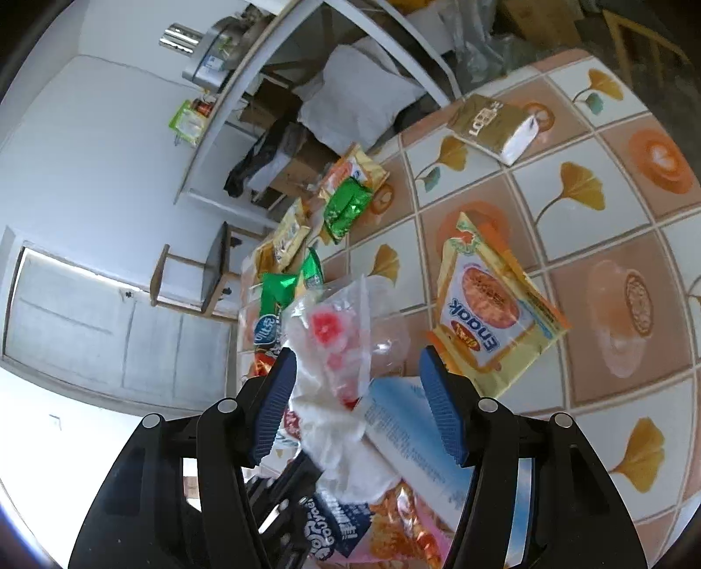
Input: Please tell me whether the surface at 327,137 or the surface at 156,202 is farther from the camera.
Output: The surface at 156,202
Input: What's the additional depth of the surface at 197,91 compared with the surface at 290,487?
Output: 139.2 centimetres
Input: How far is the surface at 197,91 from the surface at 517,124?
Output: 255.8 centimetres
